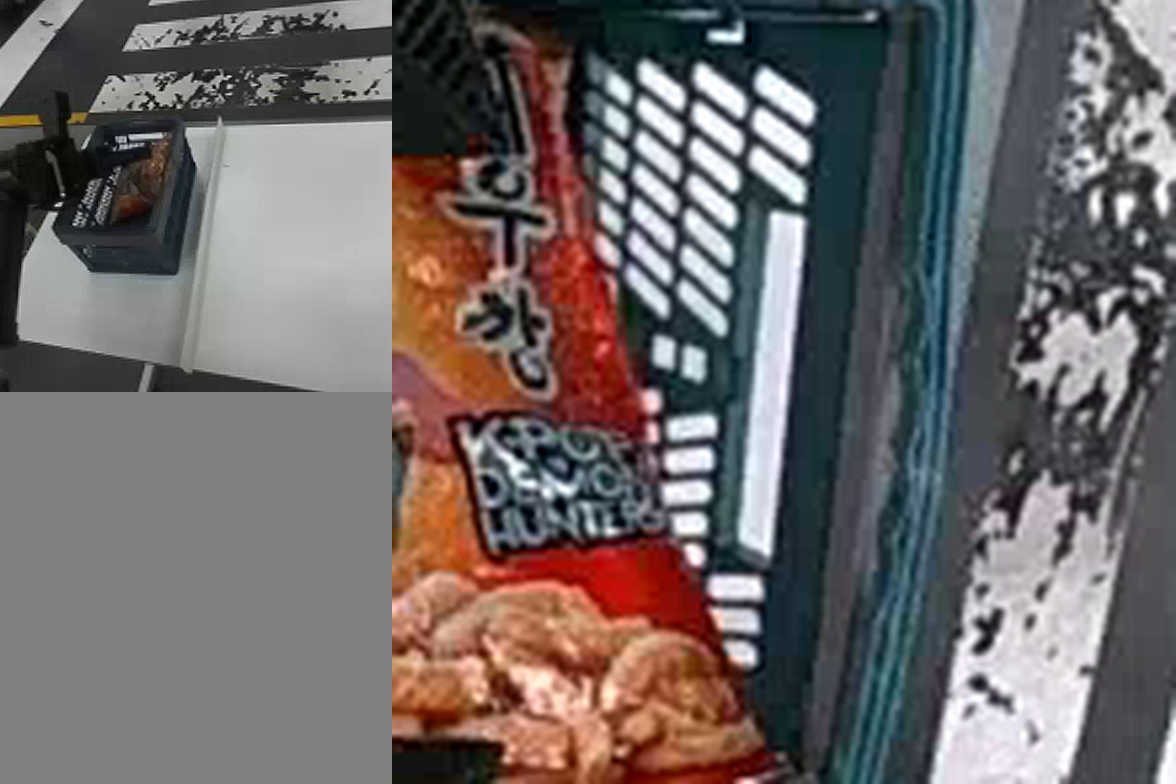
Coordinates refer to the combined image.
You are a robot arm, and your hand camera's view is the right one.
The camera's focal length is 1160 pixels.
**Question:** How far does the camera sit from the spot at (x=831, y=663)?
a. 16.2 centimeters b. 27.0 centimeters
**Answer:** b

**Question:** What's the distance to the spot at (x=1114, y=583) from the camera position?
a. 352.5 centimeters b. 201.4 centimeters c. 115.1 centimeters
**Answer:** b

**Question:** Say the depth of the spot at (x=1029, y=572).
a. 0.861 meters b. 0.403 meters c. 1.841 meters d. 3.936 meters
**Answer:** c

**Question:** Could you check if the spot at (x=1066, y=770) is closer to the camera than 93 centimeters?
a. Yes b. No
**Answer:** b

